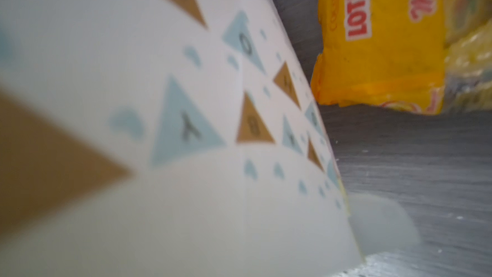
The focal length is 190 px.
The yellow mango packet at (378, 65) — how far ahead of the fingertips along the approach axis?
5 centimeters
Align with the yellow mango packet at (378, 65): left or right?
Right
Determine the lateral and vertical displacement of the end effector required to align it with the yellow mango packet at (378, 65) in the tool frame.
Right: 7 centimeters and up: 7 centimeters
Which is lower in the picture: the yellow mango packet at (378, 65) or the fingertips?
The fingertips
